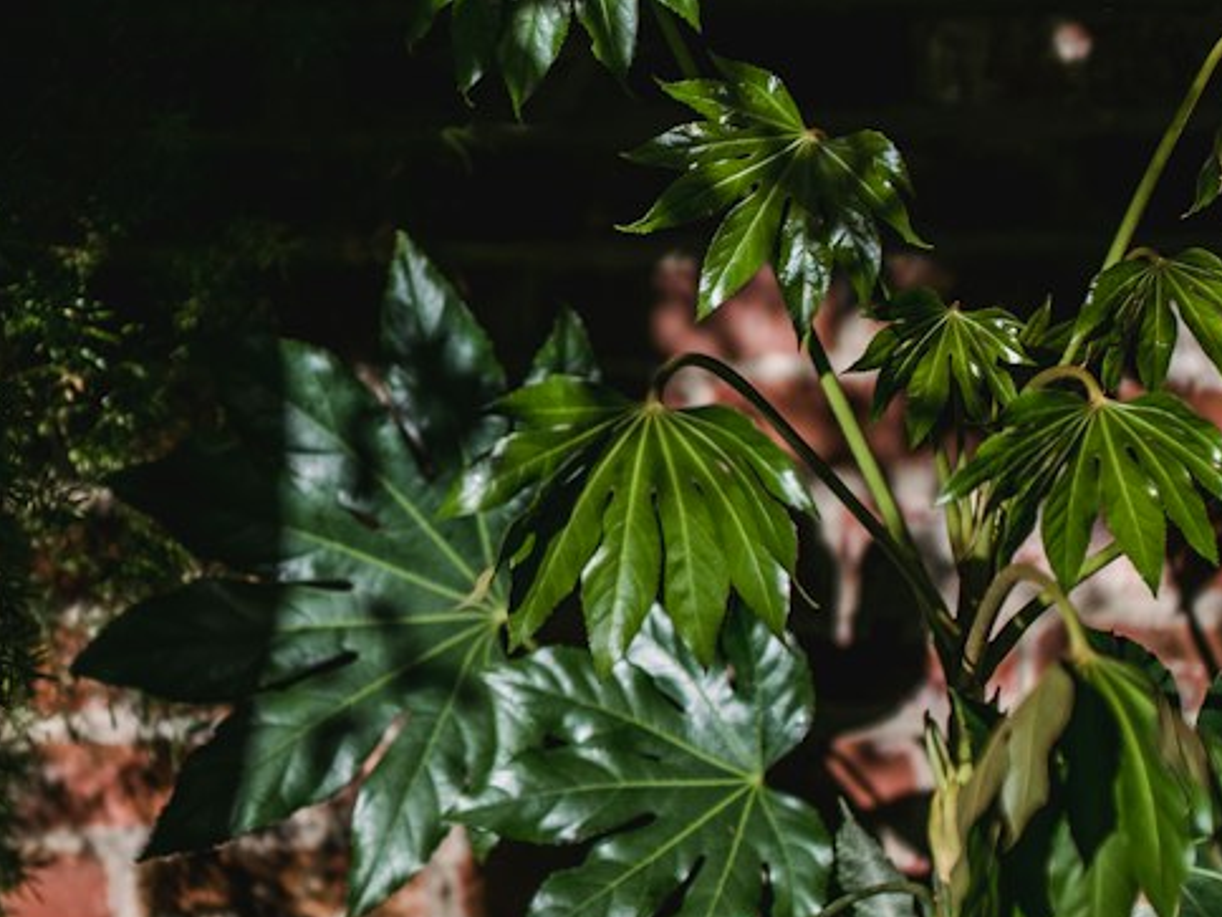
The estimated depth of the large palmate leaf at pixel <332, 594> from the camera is one hundred forty-eight centimetres.
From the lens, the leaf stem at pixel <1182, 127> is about one hundred forty-one centimetres away.
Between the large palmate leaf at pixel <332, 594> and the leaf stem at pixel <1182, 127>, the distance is fifty-seven centimetres.
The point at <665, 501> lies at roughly one hundred thirty-three centimetres from the camera.
